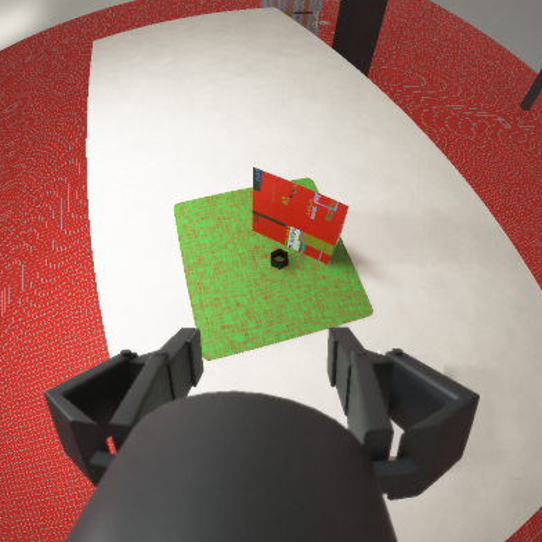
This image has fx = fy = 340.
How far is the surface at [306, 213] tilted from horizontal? 90°
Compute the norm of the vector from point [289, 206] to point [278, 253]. 0.087 m
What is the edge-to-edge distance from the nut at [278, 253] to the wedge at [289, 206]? 0.018 m
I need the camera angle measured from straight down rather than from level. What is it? 29°
